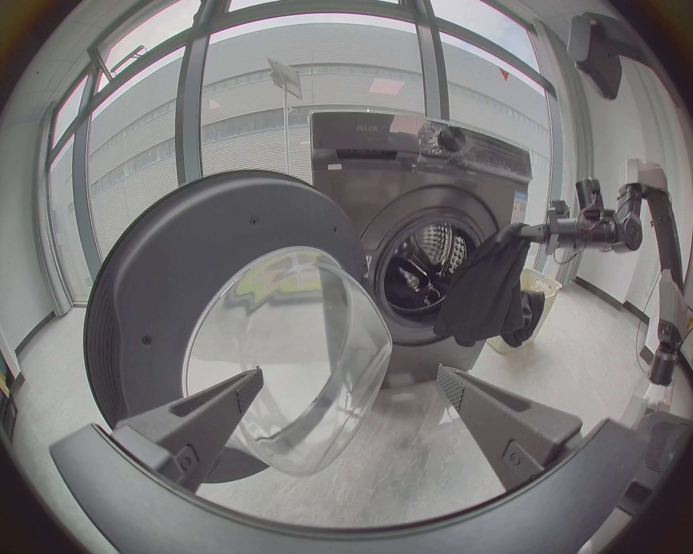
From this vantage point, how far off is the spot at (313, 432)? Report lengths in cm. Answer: 25 cm
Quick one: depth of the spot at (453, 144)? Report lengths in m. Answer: 0.32 m
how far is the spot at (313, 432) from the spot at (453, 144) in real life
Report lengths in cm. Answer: 61 cm
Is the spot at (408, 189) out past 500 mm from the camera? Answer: no
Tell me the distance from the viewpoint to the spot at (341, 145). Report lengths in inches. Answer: 12 in
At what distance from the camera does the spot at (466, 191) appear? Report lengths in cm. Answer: 37 cm
